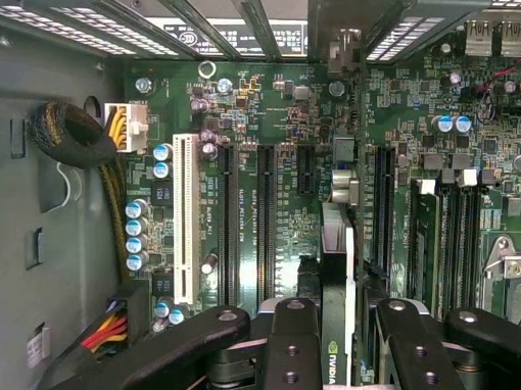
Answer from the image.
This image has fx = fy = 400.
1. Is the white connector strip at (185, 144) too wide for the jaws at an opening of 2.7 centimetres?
No.
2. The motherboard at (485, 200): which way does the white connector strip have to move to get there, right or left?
Right.
